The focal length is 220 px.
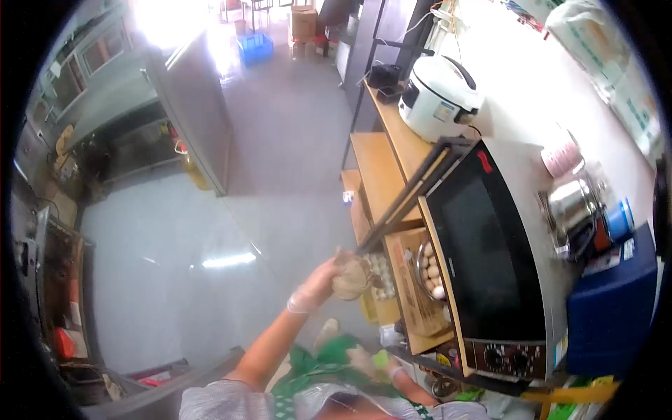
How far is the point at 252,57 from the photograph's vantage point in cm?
209.9

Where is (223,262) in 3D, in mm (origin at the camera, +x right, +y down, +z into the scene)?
(-750, 347, 1194)

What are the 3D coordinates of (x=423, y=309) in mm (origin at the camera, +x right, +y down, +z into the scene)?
(305, 376, 692)

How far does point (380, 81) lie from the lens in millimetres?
734

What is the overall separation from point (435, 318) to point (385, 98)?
0.841 meters

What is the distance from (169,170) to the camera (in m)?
1.561

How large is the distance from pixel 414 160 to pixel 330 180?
0.916m

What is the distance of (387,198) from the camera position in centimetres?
94.2

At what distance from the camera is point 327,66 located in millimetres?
2076

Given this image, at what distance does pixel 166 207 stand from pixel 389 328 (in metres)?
1.875

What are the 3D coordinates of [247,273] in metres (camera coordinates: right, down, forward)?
(-0.567, 0.394, 1.173)

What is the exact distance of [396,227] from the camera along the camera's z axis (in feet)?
2.611

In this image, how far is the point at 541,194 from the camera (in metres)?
0.287

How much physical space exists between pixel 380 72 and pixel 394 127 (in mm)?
277

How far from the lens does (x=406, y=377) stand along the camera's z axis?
44.8 cm

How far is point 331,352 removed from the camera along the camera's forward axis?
2.029 feet
